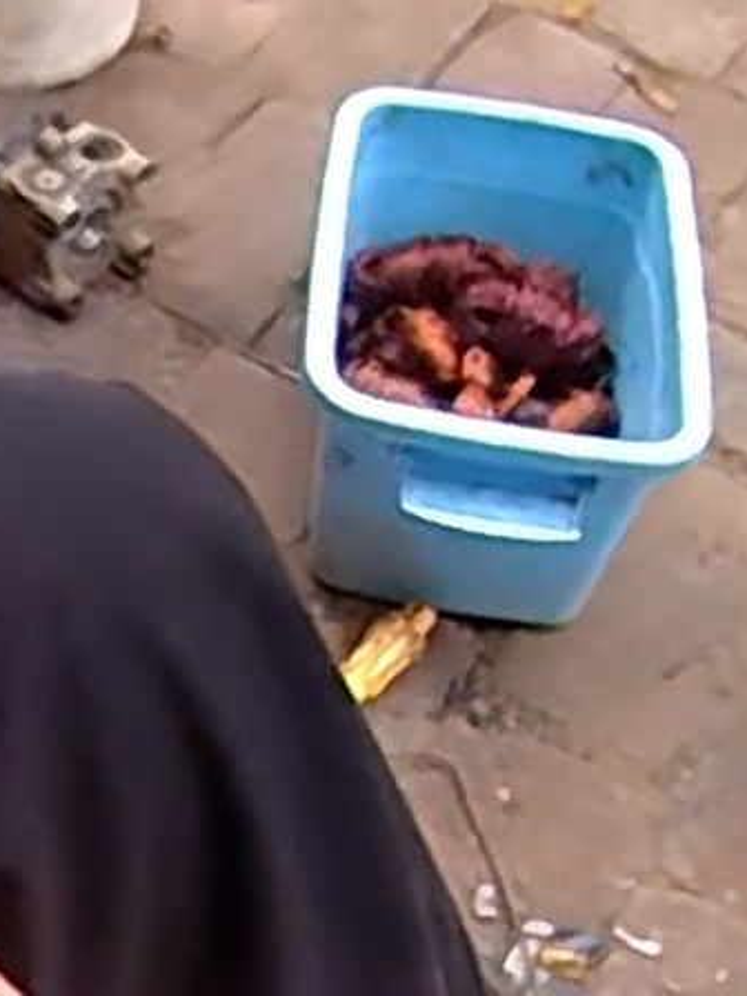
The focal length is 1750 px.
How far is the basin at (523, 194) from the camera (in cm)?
94.4
